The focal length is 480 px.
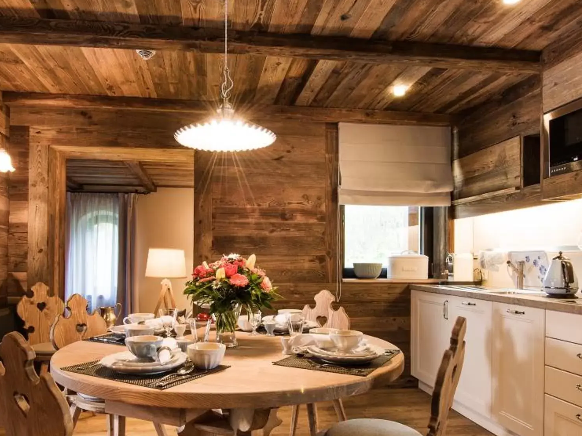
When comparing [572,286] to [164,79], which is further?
[164,79]

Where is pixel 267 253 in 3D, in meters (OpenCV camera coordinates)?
(-0.23, 0.33, 4.23)

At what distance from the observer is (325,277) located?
427 cm

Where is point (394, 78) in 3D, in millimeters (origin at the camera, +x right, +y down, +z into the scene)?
(746, -1013, 3745)

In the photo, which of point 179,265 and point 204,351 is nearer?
point 204,351

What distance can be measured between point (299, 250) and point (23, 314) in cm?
225

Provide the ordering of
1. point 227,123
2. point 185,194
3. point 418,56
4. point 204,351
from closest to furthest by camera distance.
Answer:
point 204,351 < point 227,123 < point 418,56 < point 185,194

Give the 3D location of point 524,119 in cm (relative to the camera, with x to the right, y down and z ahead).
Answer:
(168, -69, 370)

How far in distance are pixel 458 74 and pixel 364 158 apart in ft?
3.45

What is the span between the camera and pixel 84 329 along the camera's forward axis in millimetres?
2481

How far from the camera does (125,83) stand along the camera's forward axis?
12.3 ft

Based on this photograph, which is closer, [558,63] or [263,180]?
[558,63]

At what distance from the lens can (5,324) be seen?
3.34 m

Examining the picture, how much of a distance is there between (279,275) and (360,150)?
4.34 feet

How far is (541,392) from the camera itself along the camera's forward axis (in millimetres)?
2629

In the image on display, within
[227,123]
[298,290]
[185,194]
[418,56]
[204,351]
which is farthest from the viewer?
[185,194]

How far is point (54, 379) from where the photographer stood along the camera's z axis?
4.38 feet

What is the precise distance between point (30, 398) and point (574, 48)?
132 inches

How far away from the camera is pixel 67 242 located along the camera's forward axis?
6.94 metres

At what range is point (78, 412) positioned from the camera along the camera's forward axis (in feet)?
7.18

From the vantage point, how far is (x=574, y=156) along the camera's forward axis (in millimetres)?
3030

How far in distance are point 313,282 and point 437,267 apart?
1.22 m

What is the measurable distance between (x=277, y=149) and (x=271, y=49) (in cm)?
139
